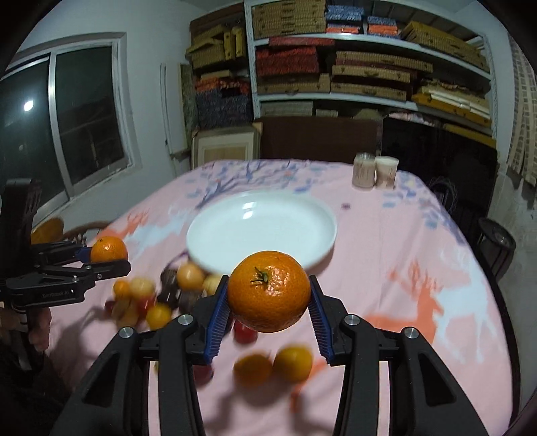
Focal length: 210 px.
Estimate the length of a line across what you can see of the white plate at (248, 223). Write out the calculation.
Real size ≈ 25.6 cm
Edge pixels: (186, 236), (336, 226)
Size in pixels = √((336 − 186)² + (236 − 226)²) = 150 px
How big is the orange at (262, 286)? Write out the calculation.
Real size ≈ 4.4 cm
Edge pixels: (239, 263), (297, 320)
Size in pixels = √((297 − 239)² + (320 − 263)²) = 81 px
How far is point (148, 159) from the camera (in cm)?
134.3
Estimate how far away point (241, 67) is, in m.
1.49
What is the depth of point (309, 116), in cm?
127.5
